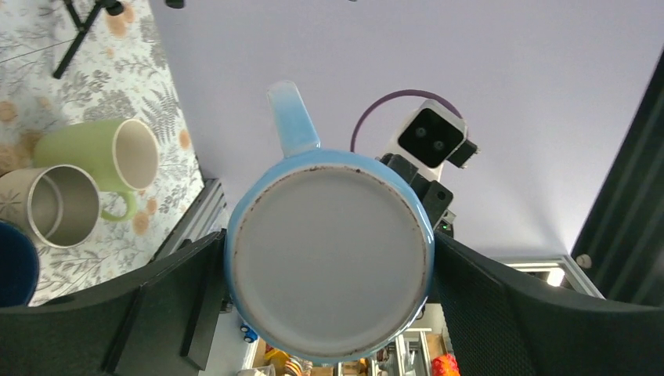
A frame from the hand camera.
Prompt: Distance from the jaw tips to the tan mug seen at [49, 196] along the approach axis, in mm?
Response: 132 millimeters

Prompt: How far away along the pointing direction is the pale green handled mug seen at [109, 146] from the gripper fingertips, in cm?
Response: 17.3 centimeters

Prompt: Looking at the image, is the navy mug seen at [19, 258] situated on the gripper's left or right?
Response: left

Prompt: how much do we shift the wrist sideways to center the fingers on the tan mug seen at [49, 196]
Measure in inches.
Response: left 11.3 inches

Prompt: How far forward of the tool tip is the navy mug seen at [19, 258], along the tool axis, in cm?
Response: 5.0 centimeters

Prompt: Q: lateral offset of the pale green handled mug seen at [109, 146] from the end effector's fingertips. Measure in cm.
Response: left 22.8 centimeters

